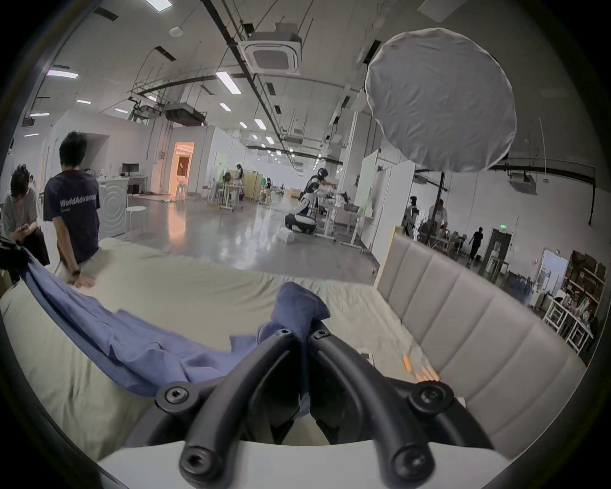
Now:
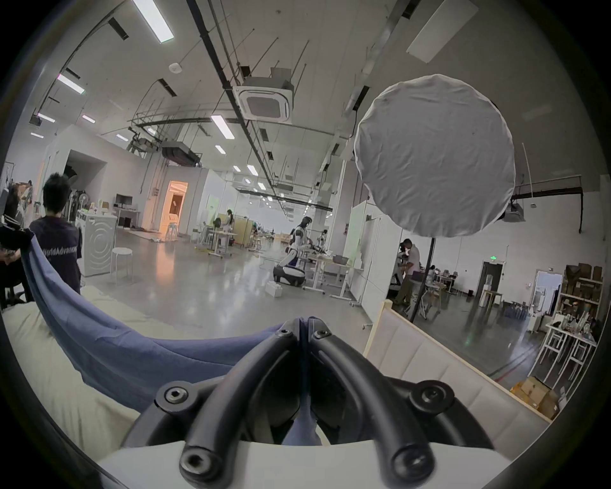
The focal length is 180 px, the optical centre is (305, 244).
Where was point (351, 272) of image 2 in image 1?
[362, 220]
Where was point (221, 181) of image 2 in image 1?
[228, 138]
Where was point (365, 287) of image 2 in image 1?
[375, 234]
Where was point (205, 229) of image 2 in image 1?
[214, 185]
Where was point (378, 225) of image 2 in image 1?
[389, 175]
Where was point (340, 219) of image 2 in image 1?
[351, 171]
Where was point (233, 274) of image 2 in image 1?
[244, 227]
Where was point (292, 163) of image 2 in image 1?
[301, 117]
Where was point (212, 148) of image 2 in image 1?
[217, 107]
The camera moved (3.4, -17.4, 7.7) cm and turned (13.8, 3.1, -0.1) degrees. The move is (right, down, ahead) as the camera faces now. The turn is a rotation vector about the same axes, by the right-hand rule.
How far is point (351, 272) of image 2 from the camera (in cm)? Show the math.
In image 1: (362, 220)
Lens distortion: small
Corrected for the turn = (362, 220) rotated by (-13.8, -3.1, 0.1) degrees = (351, 264)
Shift in y = 264 - 272 = -8 px, too small to triangulate
Depth by eye ~ 430.8 cm
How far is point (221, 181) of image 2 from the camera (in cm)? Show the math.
In image 1: (228, 138)
Lens distortion: too large to triangulate
Depth by eye ~ 677.8 cm
